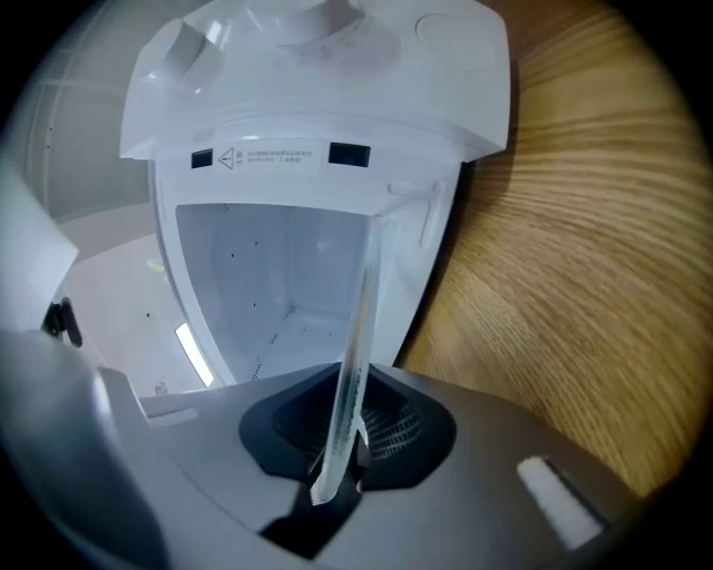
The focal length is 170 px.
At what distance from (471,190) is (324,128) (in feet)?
0.326

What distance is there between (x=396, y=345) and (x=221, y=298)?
0.205 meters

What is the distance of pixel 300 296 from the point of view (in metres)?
0.426

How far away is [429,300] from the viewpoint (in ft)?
0.468

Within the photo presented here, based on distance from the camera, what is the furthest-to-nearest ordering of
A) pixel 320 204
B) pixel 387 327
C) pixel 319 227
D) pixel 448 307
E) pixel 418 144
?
1. pixel 319 227
2. pixel 387 327
3. pixel 448 307
4. pixel 320 204
5. pixel 418 144

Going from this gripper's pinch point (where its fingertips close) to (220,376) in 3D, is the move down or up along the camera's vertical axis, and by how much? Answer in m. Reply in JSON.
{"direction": "down", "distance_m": 0.094}

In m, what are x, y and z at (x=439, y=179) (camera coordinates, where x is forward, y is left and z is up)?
(0.082, -0.048, 0.059)

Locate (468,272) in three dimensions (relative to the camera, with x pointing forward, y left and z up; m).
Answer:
(0.096, -0.072, 0.007)

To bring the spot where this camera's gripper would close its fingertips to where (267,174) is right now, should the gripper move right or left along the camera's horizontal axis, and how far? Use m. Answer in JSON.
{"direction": "left", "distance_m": 0.045}

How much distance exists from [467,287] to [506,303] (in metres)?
0.032

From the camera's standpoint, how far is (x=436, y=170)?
8.0cm

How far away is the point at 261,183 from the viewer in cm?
8.6

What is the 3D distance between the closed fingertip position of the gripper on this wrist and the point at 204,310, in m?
0.160

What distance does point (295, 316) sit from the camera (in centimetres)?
41.3

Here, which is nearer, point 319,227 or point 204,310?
point 204,310

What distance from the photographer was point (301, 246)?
1.187 ft

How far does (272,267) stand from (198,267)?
0.205 metres

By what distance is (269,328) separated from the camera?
0.327 meters

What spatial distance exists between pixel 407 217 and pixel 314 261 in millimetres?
315

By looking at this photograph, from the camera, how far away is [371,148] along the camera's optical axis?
76 millimetres

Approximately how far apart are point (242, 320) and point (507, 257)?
305 mm

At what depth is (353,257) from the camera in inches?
15.08

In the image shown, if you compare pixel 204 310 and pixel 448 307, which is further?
pixel 204 310

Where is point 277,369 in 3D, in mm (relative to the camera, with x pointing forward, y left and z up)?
(279, 146, -162)

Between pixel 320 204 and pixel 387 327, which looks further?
pixel 387 327

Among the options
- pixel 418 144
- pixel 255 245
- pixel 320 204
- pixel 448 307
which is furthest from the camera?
pixel 255 245

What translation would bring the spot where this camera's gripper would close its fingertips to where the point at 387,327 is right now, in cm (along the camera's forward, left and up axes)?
(2.9, -3.3, 1.5)
